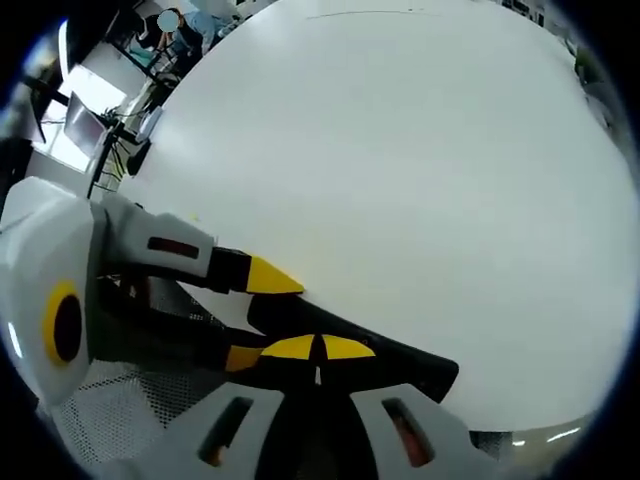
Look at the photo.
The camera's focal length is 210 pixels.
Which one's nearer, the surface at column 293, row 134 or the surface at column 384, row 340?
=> Closer: the surface at column 384, row 340
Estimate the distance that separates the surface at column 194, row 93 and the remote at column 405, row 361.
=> Around 58.1cm.
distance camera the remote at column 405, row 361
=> The remote at column 405, row 361 sits about 10.6cm away.
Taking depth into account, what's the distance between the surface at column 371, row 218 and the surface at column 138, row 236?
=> ~14.1cm
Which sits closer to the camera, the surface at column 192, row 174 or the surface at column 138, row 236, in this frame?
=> The nearer one is the surface at column 138, row 236.
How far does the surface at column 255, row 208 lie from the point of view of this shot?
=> The surface at column 255, row 208 sits about 18.1cm away.
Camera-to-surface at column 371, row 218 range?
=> Close to 14.5cm.
